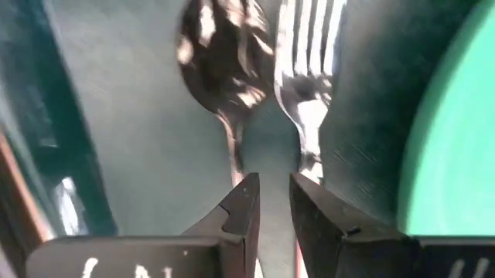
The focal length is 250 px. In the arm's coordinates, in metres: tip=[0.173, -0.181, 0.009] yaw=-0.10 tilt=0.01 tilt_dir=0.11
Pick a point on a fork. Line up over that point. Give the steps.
Fork: at (305, 58)
Going straight down, the gripper lands at: (268, 165)
Error right in the image ≈ 0.014 m
Error up in the image ≈ 0.053 m
Image right, in the arm's axes = (cos(yaw), sin(yaw)) = (cos(-0.10), sin(-0.10)) = (0.995, -0.100)
Image up, in the arm's axes = (-sin(yaw), cos(yaw)) = (0.100, 0.995)
Move = error right × image right + error up × image up = 0.014 × (0.995, -0.100) + 0.053 × (0.100, 0.995) = (0.019, 0.051) m
Goal = tip + move = (0.173, -0.181) + (0.019, 0.051) = (0.192, -0.130) m
Distance to move = √(0.019² + 0.051²) = 0.054 m
Already lined up (within 0.02 m)? 0.054 ≥ 0.02, so no
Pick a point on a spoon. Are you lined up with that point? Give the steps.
Spoon: at (218, 55)
Going straight down, the gripper lands at: (268, 165)
Error right in the image ≈ -0.023 m
Error up in the image ≈ 0.054 m
Image right, in the arm's axes = (cos(yaw), sin(yaw)) = (cos(-0.10), sin(-0.10)) = (0.995, -0.100)
Image up, in the arm's axes = (-sin(yaw), cos(yaw)) = (0.100, 0.995)
Move = error right × image right + error up × image up = -0.023 × (0.995, -0.100) + 0.054 × (0.100, 0.995) = (-0.017, 0.056) m
Goal = tip + move = (0.173, -0.181) + (-0.017, 0.056) = (0.156, -0.125) m
Distance to move = √((-0.017)² + 0.056²) = 0.059 m
Lined up (within 0.02 m)? 0.059 ≥ 0.02, so no
